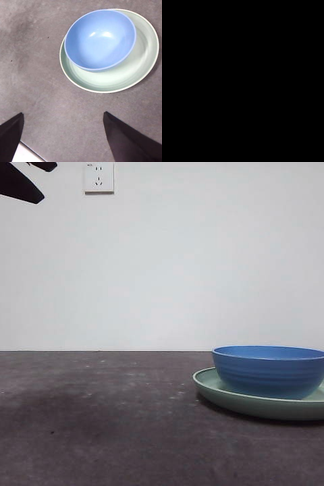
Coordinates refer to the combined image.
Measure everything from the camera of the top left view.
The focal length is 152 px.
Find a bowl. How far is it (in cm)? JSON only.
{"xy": [101, 38], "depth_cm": 36.0}
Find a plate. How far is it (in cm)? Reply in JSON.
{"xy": [141, 64], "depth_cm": 30.1}
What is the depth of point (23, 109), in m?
0.361
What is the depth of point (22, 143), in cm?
33.3
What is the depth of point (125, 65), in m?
0.315
